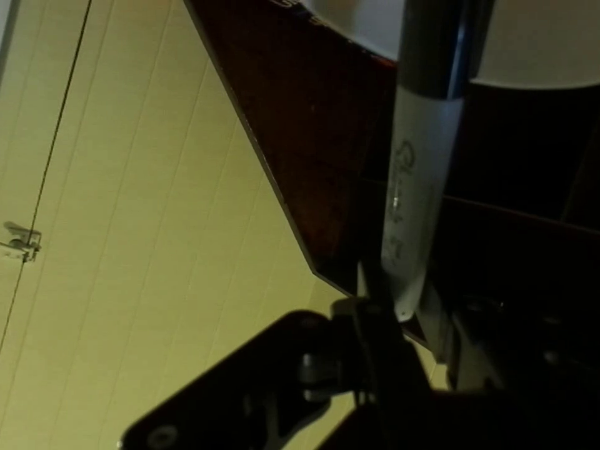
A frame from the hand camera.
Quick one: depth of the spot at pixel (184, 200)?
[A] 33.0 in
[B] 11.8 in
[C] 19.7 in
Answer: [A] 33.0 in
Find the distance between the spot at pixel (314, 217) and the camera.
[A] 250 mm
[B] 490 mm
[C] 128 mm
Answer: [B] 490 mm
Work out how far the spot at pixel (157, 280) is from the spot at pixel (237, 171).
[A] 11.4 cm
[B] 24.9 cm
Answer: [B] 24.9 cm
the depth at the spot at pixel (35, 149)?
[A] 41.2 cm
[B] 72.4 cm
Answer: [B] 72.4 cm
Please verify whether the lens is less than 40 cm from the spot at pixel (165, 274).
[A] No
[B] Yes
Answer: [A] No
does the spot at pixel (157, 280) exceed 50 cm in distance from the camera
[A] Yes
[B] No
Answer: [A] Yes
